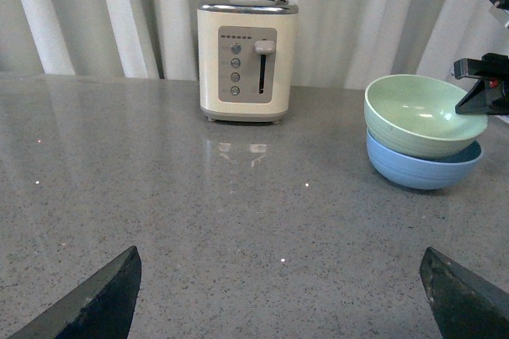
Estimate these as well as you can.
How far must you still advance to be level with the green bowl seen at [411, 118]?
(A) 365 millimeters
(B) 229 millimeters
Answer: A
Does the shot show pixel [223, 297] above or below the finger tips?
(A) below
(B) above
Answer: A
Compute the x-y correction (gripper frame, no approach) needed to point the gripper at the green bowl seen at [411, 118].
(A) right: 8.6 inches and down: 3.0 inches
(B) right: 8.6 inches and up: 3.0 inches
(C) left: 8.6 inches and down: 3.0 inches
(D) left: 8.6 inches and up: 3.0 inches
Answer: A
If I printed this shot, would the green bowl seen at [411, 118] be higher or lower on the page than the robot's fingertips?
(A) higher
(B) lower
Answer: A
